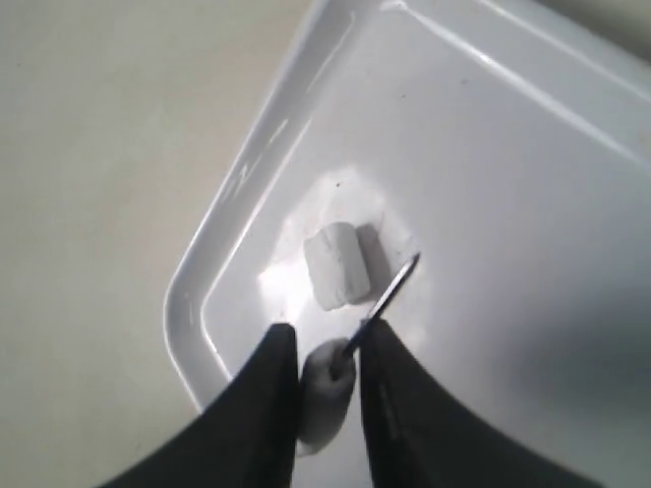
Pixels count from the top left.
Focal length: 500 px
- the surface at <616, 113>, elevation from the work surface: 0.0 in
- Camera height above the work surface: 5.9 in
